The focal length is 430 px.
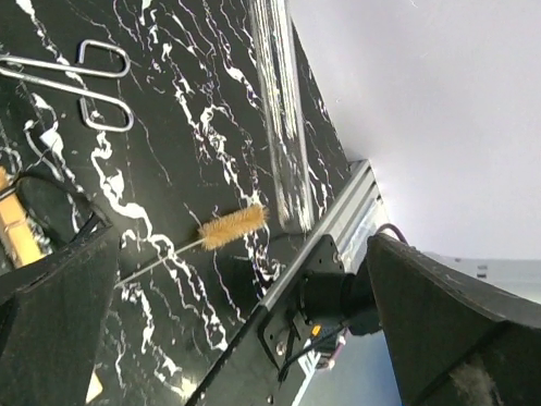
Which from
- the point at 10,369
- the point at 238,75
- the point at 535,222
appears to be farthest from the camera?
the point at 535,222

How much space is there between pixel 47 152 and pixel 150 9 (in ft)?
0.61

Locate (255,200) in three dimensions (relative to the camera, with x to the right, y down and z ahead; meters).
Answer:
(-0.018, -0.003, 0.496)

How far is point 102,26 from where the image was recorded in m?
0.35

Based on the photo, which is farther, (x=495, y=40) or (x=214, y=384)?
(x=495, y=40)

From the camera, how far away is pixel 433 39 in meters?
0.61

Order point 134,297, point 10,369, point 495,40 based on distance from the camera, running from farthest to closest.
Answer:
point 495,40 → point 134,297 → point 10,369

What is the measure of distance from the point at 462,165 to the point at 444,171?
0.093 feet

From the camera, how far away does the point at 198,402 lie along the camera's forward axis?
393 mm

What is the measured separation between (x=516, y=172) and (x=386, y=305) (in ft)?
2.08

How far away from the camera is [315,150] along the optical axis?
62.1 cm

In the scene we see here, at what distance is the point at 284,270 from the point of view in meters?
0.53

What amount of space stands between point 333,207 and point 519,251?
0.34m

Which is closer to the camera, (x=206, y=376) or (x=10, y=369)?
(x=10, y=369)

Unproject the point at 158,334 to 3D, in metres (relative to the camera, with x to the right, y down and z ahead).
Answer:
(-0.098, 0.114, 0.367)

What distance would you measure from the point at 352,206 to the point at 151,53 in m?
0.41

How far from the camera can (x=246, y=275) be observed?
1.539ft

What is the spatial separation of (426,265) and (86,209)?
0.920ft

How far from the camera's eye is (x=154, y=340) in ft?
1.19

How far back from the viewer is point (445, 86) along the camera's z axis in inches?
25.22

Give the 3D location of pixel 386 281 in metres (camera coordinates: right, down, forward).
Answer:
(0.036, 0.024, 0.135)

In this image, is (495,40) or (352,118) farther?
(352,118)

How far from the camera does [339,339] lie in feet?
1.93
